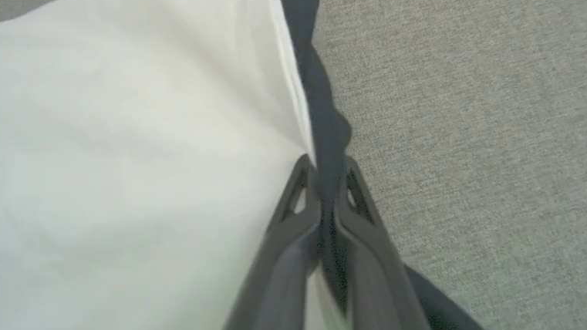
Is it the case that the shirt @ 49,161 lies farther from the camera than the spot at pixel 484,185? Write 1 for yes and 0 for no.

1

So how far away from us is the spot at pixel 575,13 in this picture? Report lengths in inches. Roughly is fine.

About 6 in

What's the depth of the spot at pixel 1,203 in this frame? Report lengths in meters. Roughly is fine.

About 0.16 m

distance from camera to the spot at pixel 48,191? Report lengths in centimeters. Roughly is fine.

About 16 cm

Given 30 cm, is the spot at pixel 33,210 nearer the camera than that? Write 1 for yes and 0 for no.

1

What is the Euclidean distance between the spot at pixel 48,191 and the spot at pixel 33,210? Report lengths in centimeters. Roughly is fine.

About 1 cm

